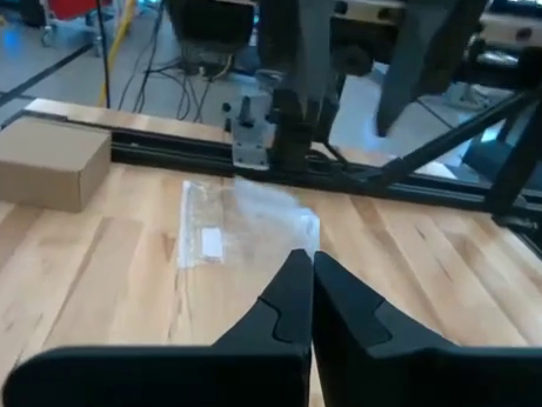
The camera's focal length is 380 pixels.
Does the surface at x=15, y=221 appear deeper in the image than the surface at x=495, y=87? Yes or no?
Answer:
yes
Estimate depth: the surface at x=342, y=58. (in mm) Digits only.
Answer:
184
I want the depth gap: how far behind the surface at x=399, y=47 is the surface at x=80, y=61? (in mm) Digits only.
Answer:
3151
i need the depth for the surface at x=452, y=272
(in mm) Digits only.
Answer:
463
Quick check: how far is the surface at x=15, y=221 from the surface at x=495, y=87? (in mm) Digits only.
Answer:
417
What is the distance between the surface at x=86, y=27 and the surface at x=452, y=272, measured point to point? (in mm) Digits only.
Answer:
4077
